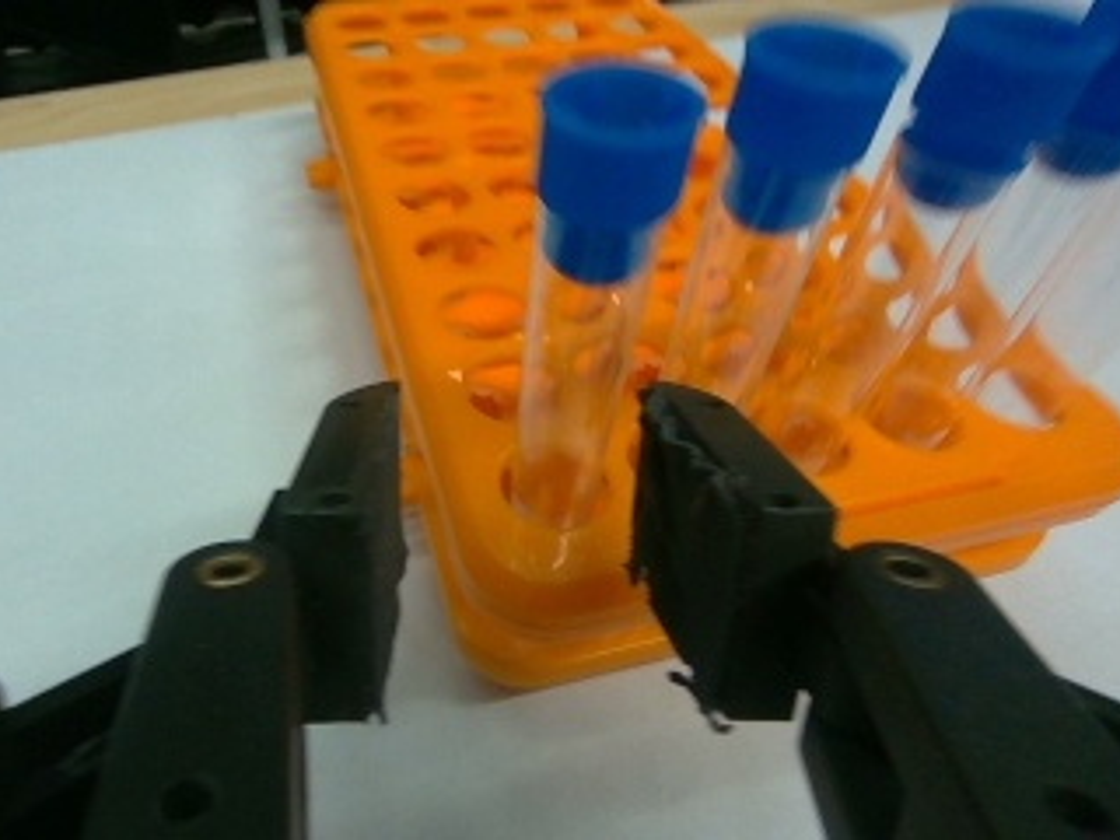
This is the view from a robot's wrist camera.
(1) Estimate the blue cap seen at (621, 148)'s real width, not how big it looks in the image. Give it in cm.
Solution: 1.4 centimetres
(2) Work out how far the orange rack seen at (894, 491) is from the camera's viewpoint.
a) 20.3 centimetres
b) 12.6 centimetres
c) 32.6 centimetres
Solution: b
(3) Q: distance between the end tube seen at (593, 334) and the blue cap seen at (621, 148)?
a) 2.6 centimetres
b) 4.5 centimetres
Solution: a
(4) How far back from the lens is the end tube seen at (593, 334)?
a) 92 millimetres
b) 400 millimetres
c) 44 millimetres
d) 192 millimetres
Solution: a
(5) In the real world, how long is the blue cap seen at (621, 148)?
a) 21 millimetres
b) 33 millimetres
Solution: a
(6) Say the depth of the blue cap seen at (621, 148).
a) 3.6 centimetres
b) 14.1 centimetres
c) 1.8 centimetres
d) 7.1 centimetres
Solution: d
